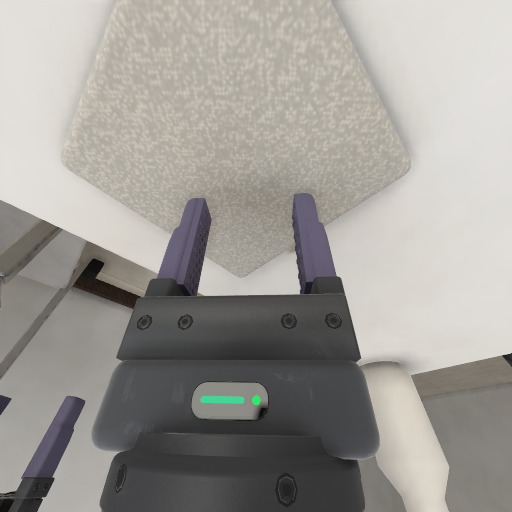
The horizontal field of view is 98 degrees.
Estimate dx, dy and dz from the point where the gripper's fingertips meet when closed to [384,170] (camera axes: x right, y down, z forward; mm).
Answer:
(81, -24, 7)

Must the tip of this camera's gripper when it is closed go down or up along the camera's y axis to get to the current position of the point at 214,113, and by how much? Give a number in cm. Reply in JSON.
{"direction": "up", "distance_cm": 4.6}

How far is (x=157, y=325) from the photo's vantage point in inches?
2.68

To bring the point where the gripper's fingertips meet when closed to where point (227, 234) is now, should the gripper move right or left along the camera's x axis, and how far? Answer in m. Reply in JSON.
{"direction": "left", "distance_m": 0.019}

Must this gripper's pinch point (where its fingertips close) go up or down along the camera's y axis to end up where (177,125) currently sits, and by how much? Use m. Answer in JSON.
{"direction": "up", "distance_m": 0.043}

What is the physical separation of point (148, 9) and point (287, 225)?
127mm

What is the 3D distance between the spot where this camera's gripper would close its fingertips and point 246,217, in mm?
34

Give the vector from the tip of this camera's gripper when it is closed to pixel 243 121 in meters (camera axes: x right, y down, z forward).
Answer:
(-0.003, -0.043, -0.009)

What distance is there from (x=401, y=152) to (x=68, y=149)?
19.5cm

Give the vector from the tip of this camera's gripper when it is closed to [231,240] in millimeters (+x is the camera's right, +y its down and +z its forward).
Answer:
(-16, 16, 50)

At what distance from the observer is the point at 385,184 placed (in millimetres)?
141

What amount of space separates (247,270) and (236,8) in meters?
0.160

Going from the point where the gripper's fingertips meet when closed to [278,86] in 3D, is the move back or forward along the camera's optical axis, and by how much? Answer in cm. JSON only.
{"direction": "back", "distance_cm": 2.0}

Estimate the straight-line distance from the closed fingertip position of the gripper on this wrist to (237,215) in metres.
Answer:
0.035

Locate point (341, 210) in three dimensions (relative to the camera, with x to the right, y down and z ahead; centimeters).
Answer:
(6.0, -3.2, 15.5)

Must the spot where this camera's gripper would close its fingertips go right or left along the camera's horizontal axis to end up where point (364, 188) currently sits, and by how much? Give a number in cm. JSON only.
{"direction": "right", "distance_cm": 7.3}

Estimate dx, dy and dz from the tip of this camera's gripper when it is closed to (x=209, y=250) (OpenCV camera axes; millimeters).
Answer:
(-36, 23, 59)

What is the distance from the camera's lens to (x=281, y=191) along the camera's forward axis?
14.6cm

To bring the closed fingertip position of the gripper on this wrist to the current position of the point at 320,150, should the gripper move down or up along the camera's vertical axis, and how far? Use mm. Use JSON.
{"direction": "up", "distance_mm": 32}

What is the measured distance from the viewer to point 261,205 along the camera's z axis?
0.154 metres
